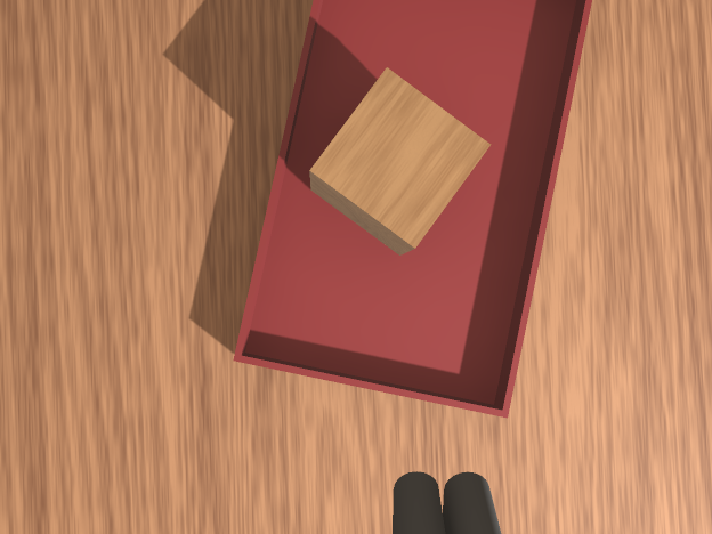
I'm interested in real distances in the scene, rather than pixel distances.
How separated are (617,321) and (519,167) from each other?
9.3 cm

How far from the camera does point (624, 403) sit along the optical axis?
0.355 metres

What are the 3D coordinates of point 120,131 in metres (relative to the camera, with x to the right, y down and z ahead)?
(-0.117, -0.067, 0.346)

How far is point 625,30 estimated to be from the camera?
1.189 feet

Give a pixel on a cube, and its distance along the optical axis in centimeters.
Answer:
(396, 163), 29.4 centimeters

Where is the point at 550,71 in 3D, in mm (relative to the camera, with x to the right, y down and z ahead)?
(99, -100, 356)

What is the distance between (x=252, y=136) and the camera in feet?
1.147

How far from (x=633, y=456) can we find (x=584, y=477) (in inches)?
1.08

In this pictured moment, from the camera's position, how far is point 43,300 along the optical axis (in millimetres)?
341

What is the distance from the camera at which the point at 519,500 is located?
350mm

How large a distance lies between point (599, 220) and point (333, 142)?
0.152 metres

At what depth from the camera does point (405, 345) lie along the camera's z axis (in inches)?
13.66

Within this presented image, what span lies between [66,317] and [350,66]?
0.188m

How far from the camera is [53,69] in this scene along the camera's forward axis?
0.345 m

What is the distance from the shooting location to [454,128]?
29.6 centimetres

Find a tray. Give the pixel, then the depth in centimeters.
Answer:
(480, 242), 35.1 centimeters
